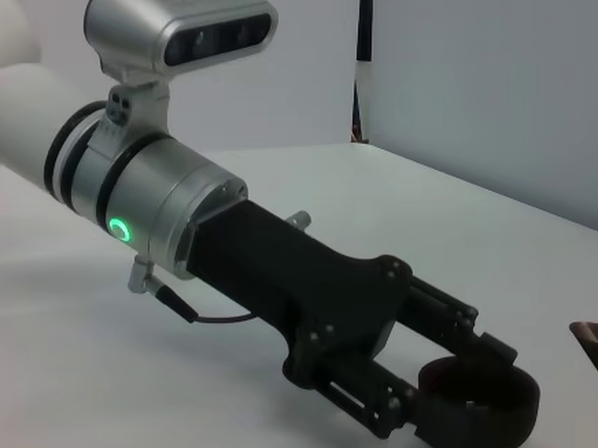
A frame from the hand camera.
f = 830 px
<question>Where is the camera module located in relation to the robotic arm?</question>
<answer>The camera module is mounted on top of the arm, near its wrist.</answer>
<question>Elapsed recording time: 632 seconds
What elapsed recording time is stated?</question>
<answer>The stated elapsed recording time is 632 seconds.</answer>
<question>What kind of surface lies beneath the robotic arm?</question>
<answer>A plain white surface</answer>
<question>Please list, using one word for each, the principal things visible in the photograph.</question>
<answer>Arm, camera, gripper, cup, cable, wall</answer>
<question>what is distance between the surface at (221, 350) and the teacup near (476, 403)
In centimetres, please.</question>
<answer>15.6 centimeters</answer>
